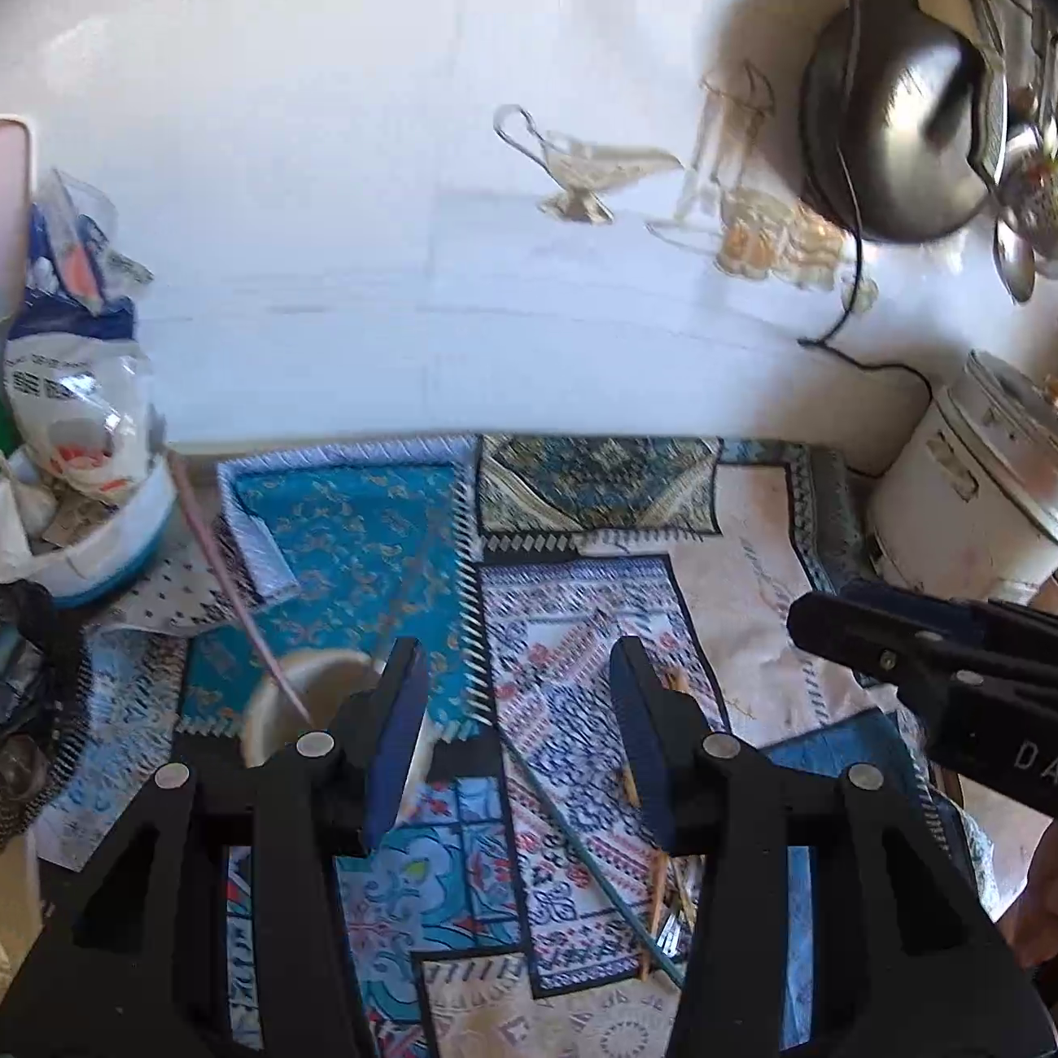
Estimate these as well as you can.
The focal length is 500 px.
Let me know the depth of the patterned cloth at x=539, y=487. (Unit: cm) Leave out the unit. 47.1
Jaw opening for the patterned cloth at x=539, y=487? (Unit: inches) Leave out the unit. 3.4
